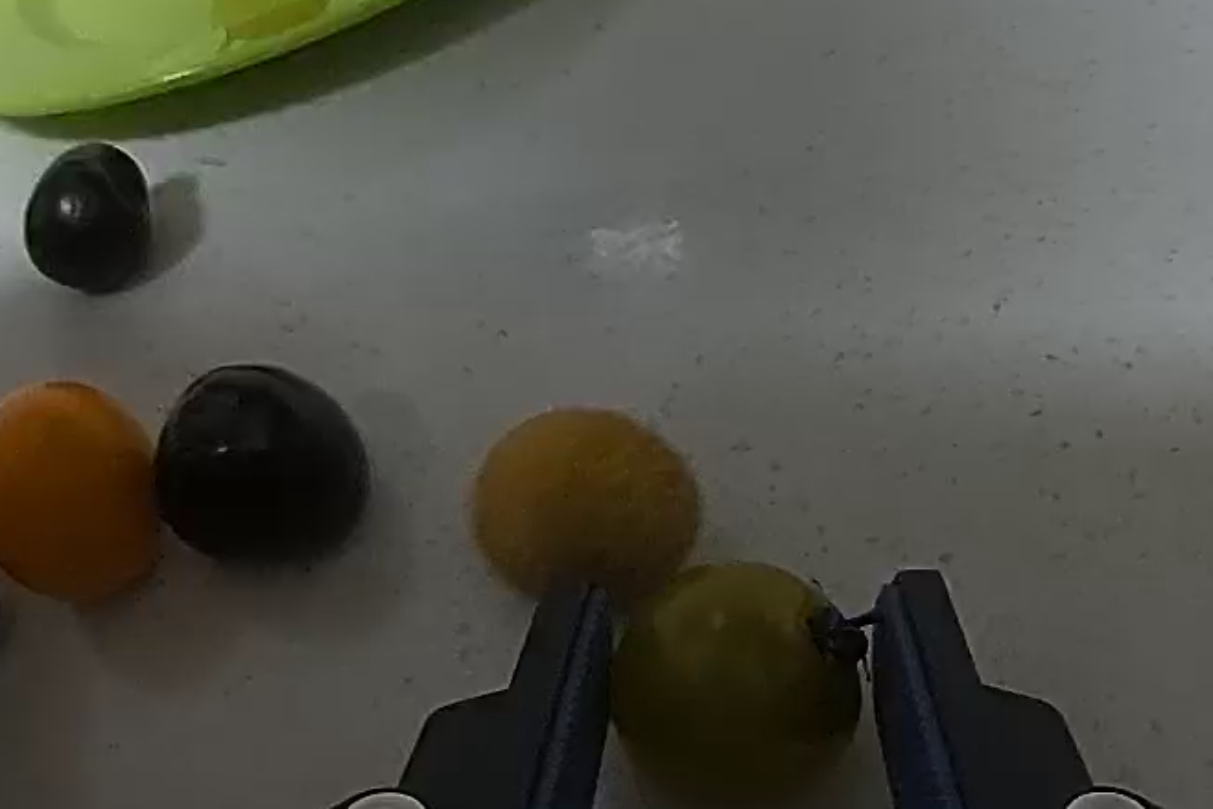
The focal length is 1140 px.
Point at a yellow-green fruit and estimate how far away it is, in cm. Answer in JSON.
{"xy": [576, 492], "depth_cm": 13.3}
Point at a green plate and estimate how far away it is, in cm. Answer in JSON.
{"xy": [63, 10], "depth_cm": 27.2}
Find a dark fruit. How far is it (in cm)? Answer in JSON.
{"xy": [259, 476], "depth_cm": 13.8}
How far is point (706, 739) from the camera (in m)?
0.108
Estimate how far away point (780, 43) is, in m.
0.228
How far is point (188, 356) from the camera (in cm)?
18.1
